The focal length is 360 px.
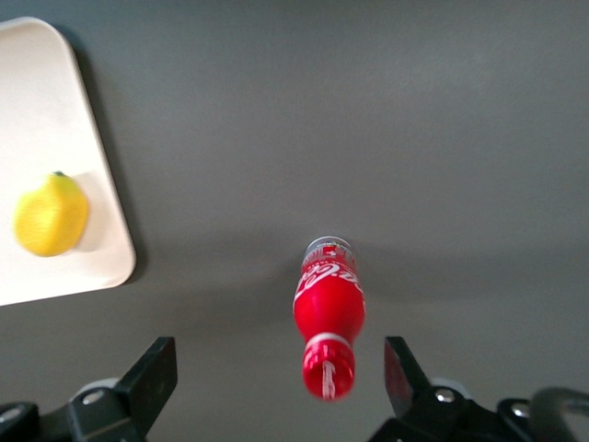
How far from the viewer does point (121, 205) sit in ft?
1.171

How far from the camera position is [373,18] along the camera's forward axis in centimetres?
30.6

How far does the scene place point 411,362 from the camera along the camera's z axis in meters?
0.115

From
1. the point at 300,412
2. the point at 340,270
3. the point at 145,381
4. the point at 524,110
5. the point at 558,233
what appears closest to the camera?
the point at 145,381

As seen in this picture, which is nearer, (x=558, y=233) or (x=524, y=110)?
(x=524, y=110)

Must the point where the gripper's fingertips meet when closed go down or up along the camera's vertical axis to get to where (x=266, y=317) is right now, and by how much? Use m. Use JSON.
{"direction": "down", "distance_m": 0.047}

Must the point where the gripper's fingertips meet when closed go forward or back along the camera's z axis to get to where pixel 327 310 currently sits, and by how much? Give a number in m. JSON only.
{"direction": "forward", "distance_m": 0.052}

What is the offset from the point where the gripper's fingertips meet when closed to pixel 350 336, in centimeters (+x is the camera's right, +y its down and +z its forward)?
(3.8, 1.1, 4.2)

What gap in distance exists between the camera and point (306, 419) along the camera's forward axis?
394 millimetres

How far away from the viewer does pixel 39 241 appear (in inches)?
12.88

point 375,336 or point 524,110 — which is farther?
point 375,336

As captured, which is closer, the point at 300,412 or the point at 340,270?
the point at 340,270

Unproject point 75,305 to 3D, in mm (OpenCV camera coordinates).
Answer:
(-244, 92, 385)

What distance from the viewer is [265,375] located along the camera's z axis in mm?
385

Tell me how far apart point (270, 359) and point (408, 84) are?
0.307 m

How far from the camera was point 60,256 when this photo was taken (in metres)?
0.372

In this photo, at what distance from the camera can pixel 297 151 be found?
0.334 m

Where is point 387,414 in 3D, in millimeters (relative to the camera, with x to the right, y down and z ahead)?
(98, 212, 385)

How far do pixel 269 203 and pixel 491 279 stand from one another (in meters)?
0.231

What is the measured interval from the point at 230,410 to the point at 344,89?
361mm

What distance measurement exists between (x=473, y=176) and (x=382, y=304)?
0.151m

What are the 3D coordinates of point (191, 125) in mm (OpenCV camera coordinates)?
(-101, -91, 335)

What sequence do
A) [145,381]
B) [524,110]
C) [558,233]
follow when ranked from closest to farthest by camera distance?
[145,381], [524,110], [558,233]

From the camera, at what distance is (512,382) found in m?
0.367

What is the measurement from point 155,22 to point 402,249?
0.312 metres

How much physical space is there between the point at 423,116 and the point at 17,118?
1.279ft

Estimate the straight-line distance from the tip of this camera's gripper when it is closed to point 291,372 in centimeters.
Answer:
25.3
